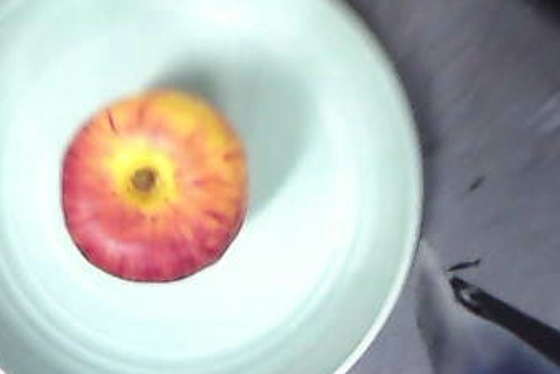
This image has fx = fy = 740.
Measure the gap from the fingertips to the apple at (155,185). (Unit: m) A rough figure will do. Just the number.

0.12

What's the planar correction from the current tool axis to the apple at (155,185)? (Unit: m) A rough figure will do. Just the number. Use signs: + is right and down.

(-0.01, 0.03)

